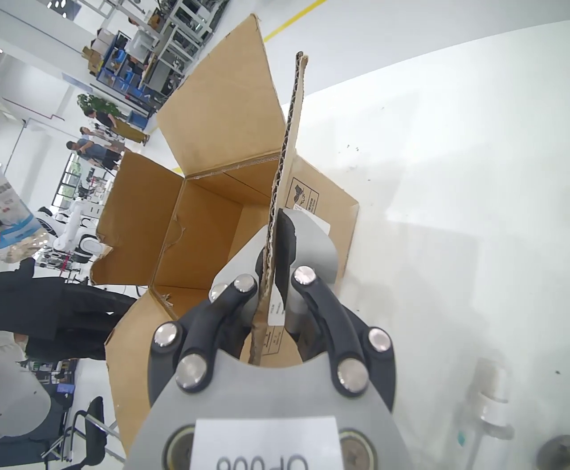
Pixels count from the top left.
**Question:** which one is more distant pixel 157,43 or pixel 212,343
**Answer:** My answer is pixel 157,43.

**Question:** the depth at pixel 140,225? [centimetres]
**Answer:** 36.3cm.

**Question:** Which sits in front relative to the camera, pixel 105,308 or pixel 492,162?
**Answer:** Closer: pixel 492,162

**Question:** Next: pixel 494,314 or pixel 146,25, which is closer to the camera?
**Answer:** Pixel 494,314 is closer to the camera.

